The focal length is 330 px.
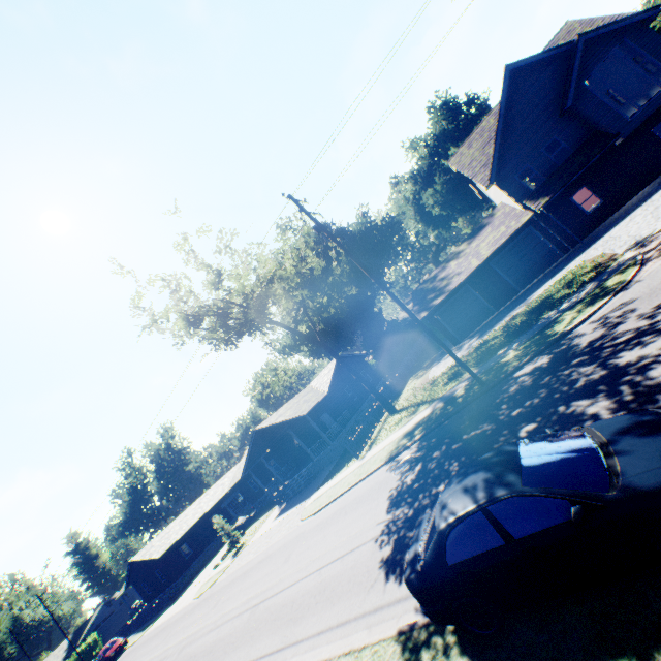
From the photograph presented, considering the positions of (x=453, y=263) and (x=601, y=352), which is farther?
(x=453, y=263)

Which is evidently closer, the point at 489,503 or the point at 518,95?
the point at 489,503

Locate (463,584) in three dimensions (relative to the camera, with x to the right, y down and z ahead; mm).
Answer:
(1967, 3758, 4898)

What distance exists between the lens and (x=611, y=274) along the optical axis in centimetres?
1257

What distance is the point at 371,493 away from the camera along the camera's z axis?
14.2 meters

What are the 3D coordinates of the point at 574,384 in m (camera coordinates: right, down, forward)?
(6.42, 1.43, 8.69)

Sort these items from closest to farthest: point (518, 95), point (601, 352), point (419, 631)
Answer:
point (419, 631)
point (601, 352)
point (518, 95)

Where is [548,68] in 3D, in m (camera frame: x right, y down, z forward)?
(13.43, -16.09, 20.31)

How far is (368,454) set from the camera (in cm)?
1973

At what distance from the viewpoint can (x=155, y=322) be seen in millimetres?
21578

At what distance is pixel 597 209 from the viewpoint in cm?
2092

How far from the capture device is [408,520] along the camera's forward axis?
32.2 ft

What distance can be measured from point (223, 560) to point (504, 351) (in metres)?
32.0

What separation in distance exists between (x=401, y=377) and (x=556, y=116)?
75.5 feet

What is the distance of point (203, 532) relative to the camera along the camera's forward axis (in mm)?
43719

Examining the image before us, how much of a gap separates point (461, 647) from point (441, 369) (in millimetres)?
19561

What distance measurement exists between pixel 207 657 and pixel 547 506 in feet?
54.7

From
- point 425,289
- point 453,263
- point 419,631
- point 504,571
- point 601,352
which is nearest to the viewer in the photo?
point 504,571

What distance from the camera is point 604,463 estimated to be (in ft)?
14.4

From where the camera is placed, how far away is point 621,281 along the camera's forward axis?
37.3 ft

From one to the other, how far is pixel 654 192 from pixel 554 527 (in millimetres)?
21733

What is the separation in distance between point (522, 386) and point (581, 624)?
793cm

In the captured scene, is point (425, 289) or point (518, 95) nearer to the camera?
point (518, 95)
